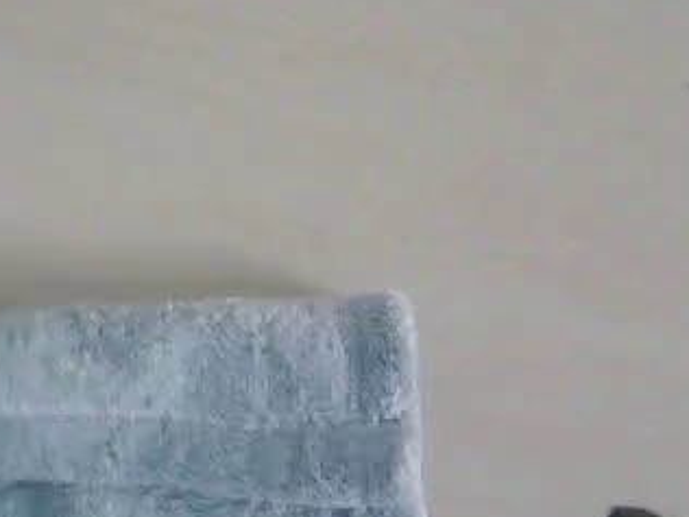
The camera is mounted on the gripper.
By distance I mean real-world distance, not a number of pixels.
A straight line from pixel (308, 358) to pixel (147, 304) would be 2 inches long.
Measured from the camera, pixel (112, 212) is 12 inches away.
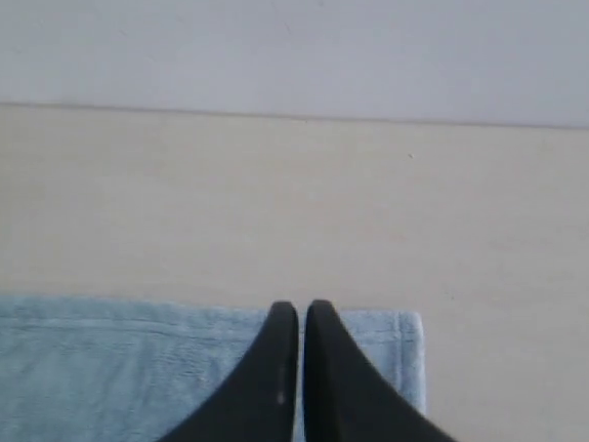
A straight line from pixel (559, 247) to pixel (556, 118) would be 4 inches long.
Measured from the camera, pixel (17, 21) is 14 inches away.
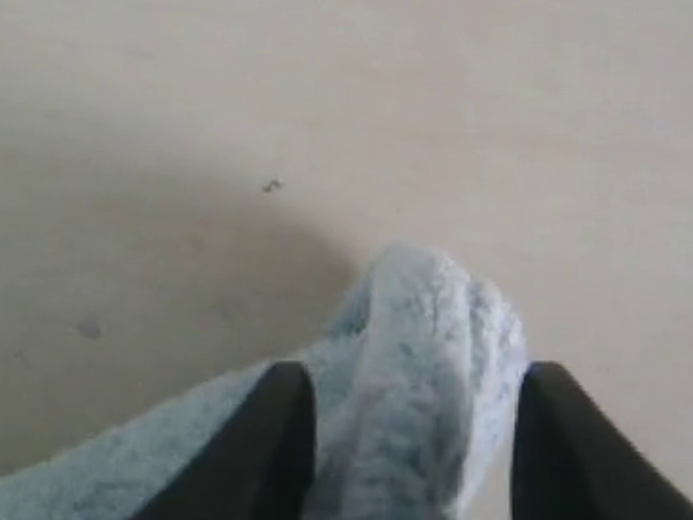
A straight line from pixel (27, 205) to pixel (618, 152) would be 4 inches long.
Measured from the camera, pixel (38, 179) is 7 inches away.
